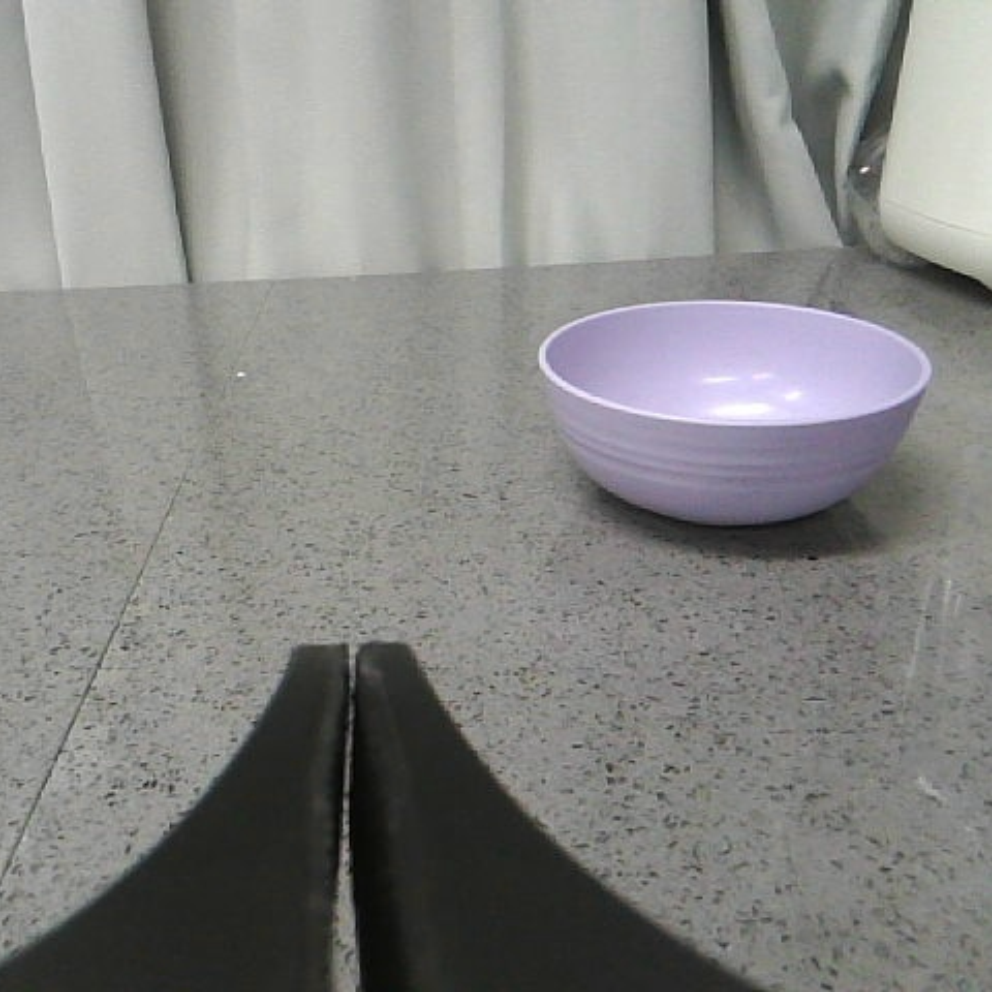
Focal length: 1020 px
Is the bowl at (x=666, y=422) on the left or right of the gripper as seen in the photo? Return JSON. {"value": "right"}
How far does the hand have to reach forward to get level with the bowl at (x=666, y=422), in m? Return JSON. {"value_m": 0.227}
